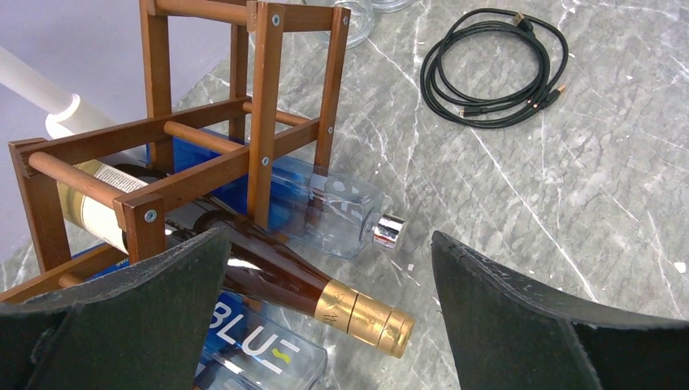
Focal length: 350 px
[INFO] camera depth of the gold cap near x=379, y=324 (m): 0.22
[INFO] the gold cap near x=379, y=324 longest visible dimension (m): 0.06
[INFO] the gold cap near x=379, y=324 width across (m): 0.03
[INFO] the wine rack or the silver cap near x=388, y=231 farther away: silver cap
